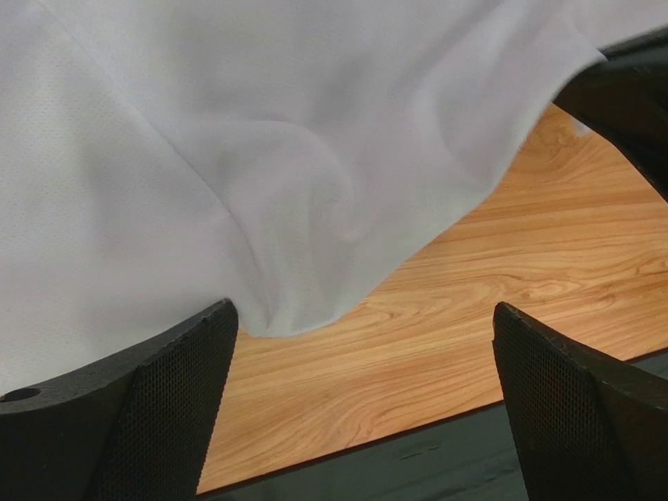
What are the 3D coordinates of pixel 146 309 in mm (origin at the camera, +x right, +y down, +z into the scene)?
(-77, 24, 192)

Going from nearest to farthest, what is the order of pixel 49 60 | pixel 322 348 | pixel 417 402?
pixel 49 60 → pixel 322 348 → pixel 417 402

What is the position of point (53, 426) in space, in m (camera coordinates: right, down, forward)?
(-0.039, 0.025, 0.066)

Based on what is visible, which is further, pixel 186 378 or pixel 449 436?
pixel 449 436

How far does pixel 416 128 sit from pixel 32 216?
149 millimetres

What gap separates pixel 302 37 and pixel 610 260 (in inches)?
9.03

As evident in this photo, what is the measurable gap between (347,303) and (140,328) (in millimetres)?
89

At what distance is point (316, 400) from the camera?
237 millimetres

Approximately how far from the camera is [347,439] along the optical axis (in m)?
0.253

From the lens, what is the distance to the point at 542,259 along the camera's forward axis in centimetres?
25.4

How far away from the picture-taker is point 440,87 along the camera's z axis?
0.625 feet

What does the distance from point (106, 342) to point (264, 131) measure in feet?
0.357

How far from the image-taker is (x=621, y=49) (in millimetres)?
128

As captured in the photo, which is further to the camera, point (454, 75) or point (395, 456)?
point (395, 456)

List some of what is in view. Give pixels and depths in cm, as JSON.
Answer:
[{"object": "white cloth t-shirt", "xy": [228, 157], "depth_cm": 18.2}]

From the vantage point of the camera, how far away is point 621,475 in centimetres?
7.0

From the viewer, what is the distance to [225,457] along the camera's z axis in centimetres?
23.2

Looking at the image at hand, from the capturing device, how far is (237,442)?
23.1cm
